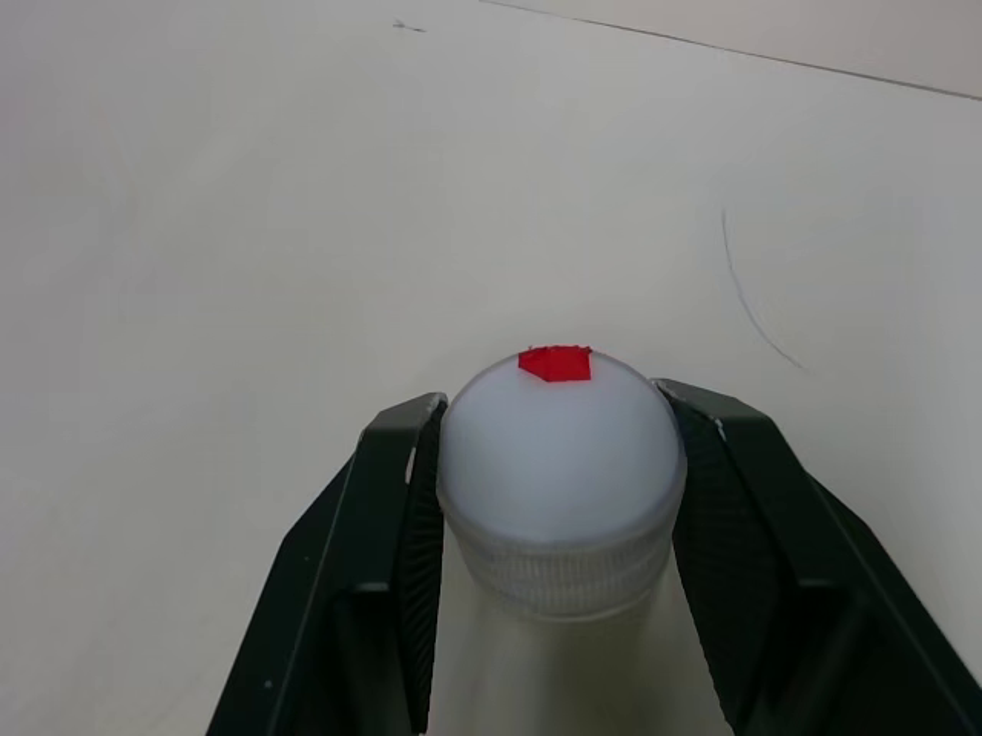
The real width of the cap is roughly 3.3 cm.
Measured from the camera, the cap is 7.8 cm away.
